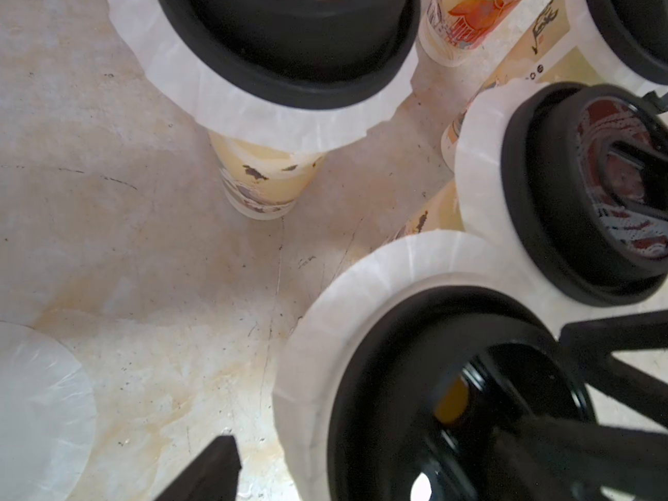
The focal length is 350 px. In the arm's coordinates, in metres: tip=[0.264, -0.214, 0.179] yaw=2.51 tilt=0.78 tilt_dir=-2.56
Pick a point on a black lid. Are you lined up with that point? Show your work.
Black lid: at (395, 378)
Going straight down, the gripper lands at: (360, 452)
Error right in the image ≈ 0.006 m
Error up in the image ≈ 0.019 m
Image right, in the arm's axes = (cos(yaw), sin(yaw)) = (cos(2.51), sin(2.51)) = (-0.807, 0.590)
Image up, in the arm's axes = (-sin(yaw), cos(yaw)) = (-0.590, -0.807)
Move = error right · image right + error up · image up = 0.006 · (-0.807, 0.590) + 0.019 · (-0.590, -0.807) = (-0.016, -0.012) m
Goal = tip + move = (0.264, -0.214) + (-0.016, -0.012) = (0.248, -0.226) m
Distance to move = √((-0.016)² + (-0.012)²) = 0.02000 m
Lined up (within 0.02 m)? 0.02000 ≥ 0.02, so no
